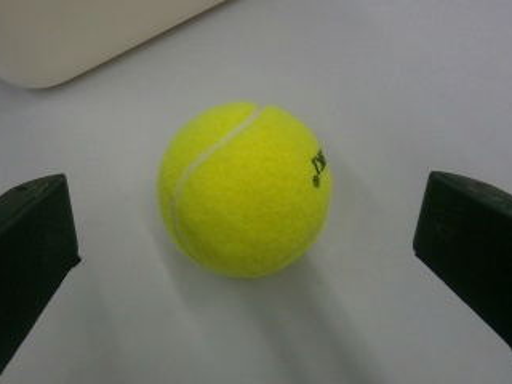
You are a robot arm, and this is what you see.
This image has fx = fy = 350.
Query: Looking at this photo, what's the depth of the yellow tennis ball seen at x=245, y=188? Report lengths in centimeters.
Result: Around 10.8 cm.
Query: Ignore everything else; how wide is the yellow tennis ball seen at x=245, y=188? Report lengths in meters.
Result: Around 0.061 m.
